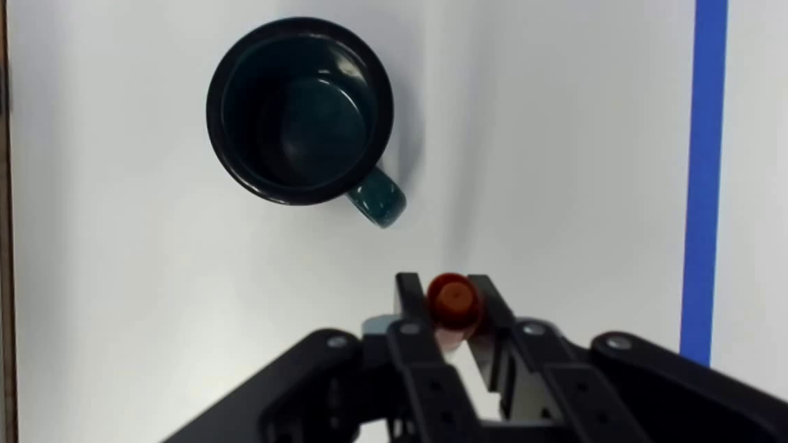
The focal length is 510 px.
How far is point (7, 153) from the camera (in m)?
0.38
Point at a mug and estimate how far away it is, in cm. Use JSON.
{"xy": [301, 108], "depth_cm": 35.9}
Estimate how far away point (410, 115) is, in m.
0.37
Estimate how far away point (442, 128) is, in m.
0.37
